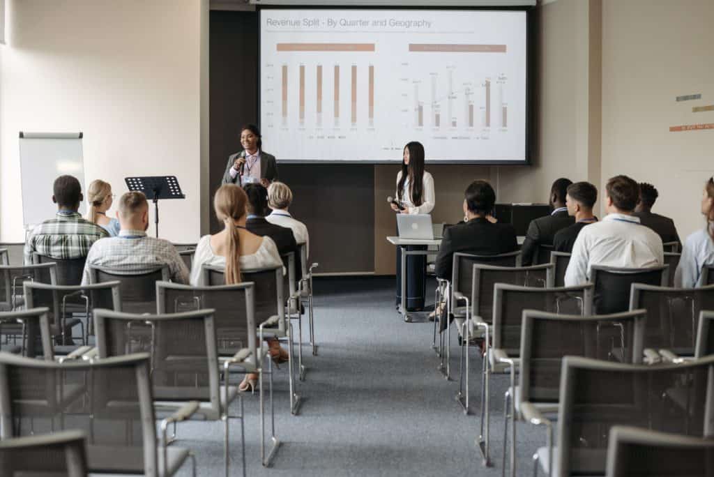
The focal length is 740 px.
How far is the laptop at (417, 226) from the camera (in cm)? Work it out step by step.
Edges: (397, 226), (432, 226)
Physical size ~ 30.8 cm
Apparent size = 432 - 397 = 35 px
Distance = focal length * physical size / apparent size = 740 * 30.8 / 35 = 651.2 cm
